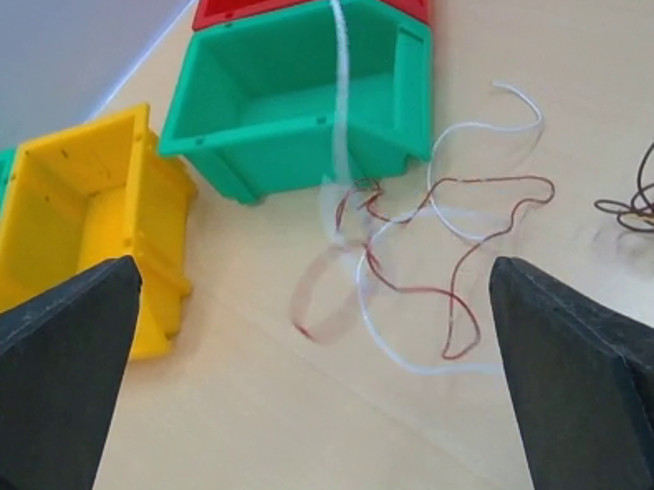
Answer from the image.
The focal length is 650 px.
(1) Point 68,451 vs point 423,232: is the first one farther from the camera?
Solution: Nope
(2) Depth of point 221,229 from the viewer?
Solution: 0.497 m
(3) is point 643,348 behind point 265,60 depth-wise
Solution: Nope
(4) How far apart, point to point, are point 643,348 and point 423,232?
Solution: 0.341 m
